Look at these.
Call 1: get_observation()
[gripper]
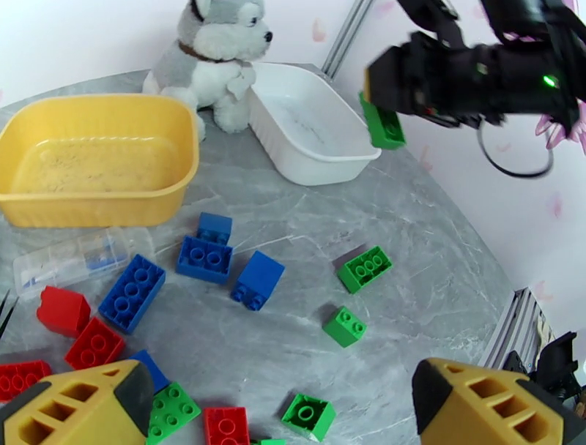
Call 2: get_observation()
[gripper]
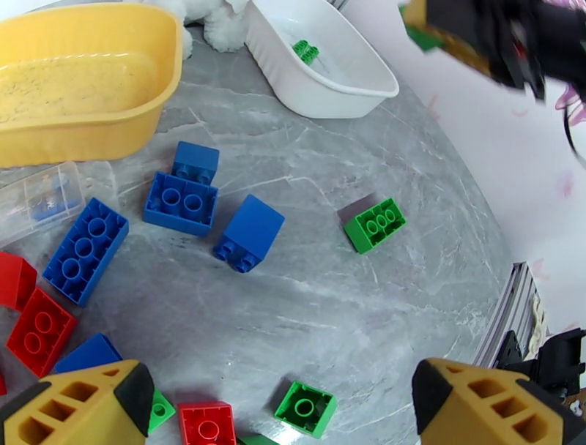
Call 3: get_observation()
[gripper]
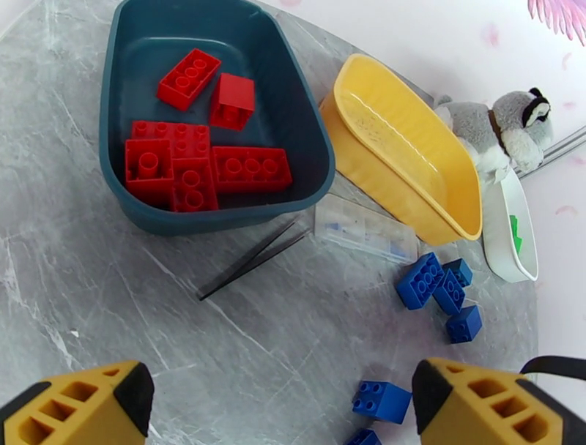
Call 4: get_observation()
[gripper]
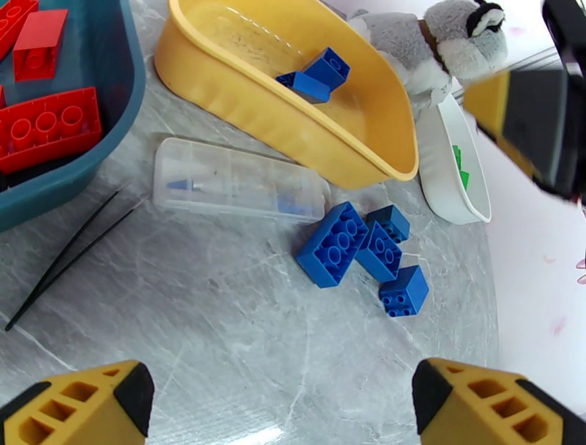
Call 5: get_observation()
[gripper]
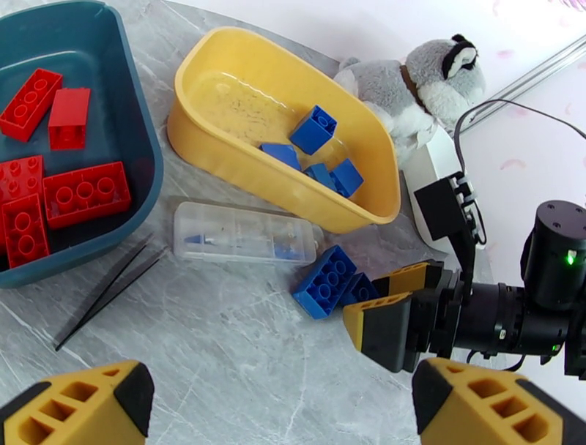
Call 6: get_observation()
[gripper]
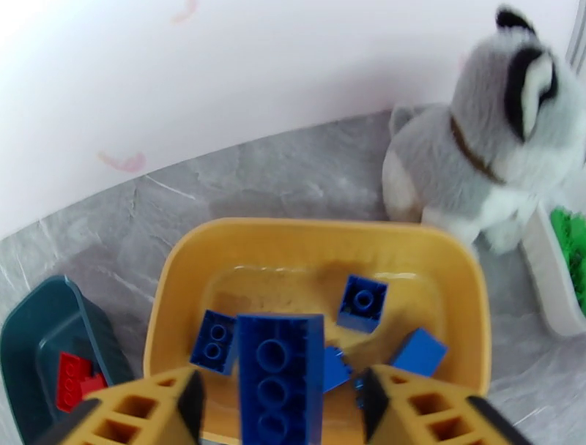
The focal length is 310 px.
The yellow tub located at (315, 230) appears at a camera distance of 229 millimeters.
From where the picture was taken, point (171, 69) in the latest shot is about 261 millimeters away.
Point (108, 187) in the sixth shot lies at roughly 360 millimeters from the camera.
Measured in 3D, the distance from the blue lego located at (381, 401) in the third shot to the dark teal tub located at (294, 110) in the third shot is 256 millimeters.
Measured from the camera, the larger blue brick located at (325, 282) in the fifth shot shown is 265 millimeters away.
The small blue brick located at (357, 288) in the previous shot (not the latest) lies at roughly 290 millimeters from the camera.
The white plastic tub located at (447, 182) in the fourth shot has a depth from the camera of 346 millimeters.
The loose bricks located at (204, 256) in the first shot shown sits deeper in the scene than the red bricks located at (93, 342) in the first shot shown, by 93 millimeters.
